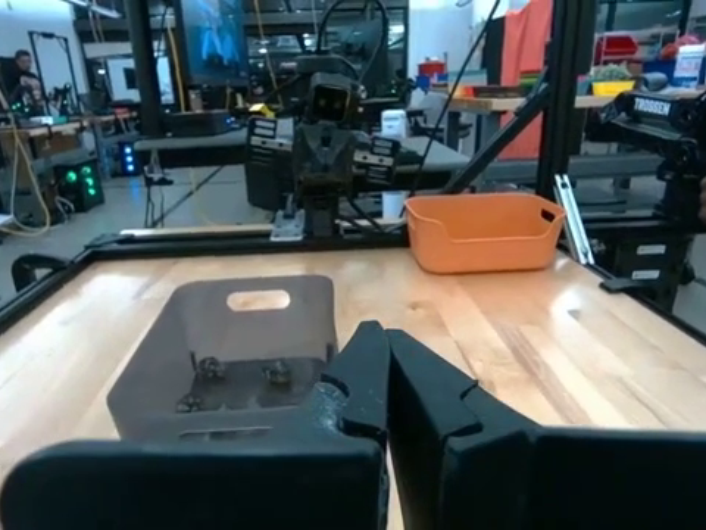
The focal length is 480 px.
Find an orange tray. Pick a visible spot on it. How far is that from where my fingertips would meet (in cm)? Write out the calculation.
Where the fingertips would meet: at (380, 353), depth ≈ 11.0 cm
Orange tray: at (516, 218), depth ≈ 74.1 cm
Forward = object depth - fingertip depth = 74.1 - 11.0 = 63.1 cm
Right of the fingertips ≈ 27.1 cm
Down from the fingertips ≈ -10.0 cm
Distance = sqrt(forward^2 + right^2 + down^2) = sqrt(63.1^2 + 27.1^2 + (-10.0)^2) = 69.4 cm
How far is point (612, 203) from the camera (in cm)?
284.0
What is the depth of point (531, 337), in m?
0.48
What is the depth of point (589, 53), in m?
0.70
